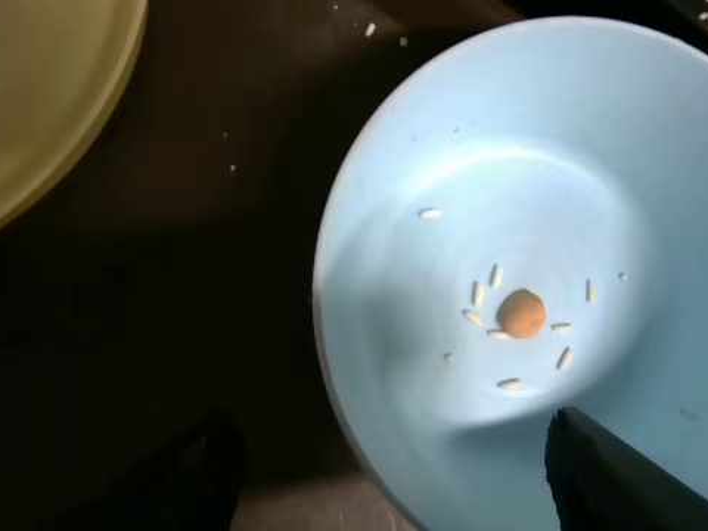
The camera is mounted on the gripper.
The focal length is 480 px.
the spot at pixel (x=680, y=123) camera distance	4 inches
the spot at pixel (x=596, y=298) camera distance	5 inches
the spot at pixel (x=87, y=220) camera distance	5 inches
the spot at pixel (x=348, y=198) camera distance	4 inches
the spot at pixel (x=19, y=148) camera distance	5 inches
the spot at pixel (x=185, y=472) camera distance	3 inches
